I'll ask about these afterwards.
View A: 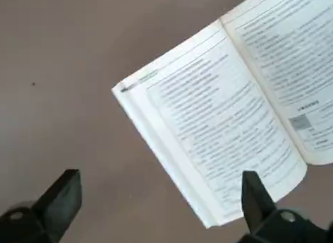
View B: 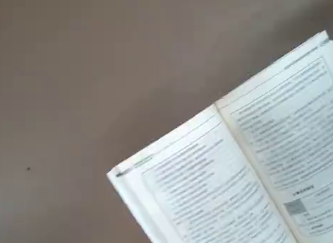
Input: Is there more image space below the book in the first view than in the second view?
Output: Yes
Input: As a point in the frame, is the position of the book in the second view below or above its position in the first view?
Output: Below
